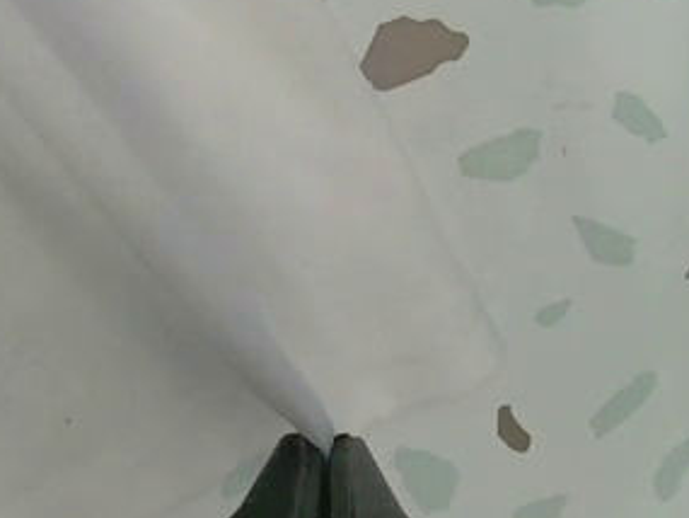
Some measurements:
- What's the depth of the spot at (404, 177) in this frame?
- around 180 mm
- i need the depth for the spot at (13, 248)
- around 165 mm
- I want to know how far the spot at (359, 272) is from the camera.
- around 180 mm
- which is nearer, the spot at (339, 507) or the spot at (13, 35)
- the spot at (339, 507)
